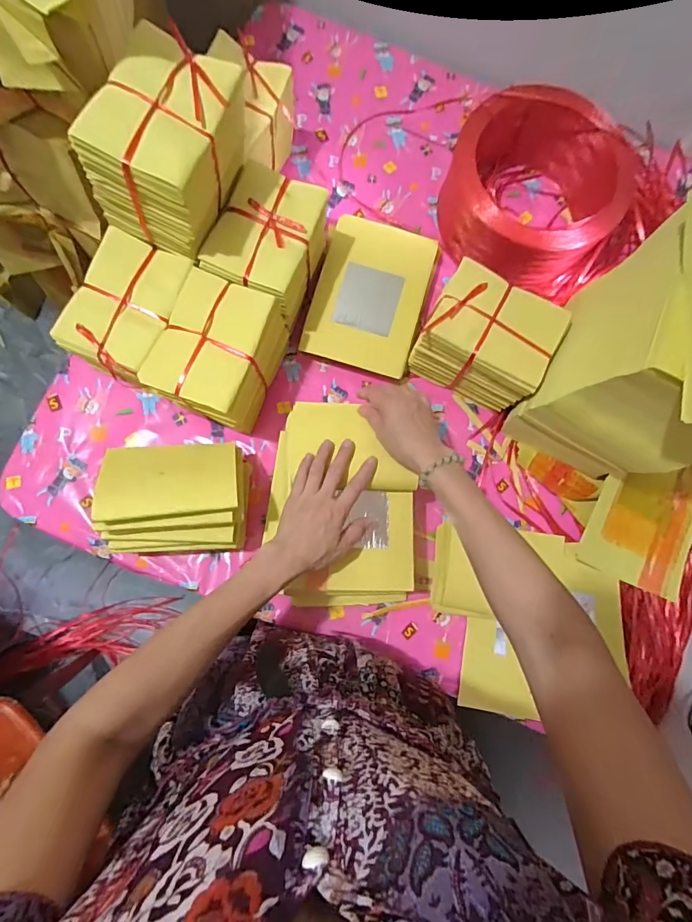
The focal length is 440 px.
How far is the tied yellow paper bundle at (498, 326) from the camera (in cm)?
63.5
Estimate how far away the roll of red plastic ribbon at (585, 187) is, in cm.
68.1
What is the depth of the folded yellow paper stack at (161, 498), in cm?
57.6
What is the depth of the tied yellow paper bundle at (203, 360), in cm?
60.7
